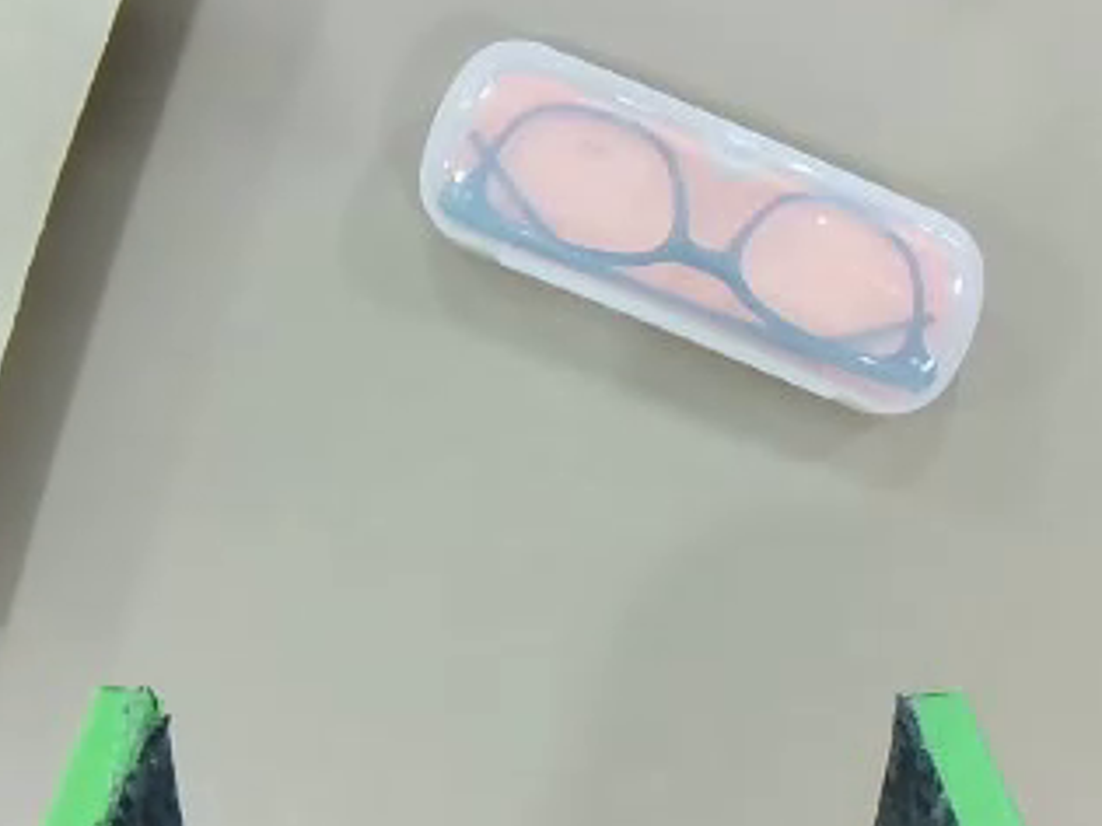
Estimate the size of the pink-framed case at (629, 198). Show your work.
True span ≈ 16.7 cm
Endpoints: (436, 118), (969, 341)
Span in the image = √((969 - 436)² + (341 - 118)²) = 578 px
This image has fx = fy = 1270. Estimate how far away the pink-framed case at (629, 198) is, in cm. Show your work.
Depth = focal length · true span / span in the image = 1270 · 16.7 / 578 = 36.7 cm
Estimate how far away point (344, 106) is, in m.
0.37
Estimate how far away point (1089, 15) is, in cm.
38.1
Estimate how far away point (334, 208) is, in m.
0.36
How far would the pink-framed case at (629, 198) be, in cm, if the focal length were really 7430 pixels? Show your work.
Depth = focal length · true span / span in the image = 7430 · 16.7 / 578 = 214.7 cm
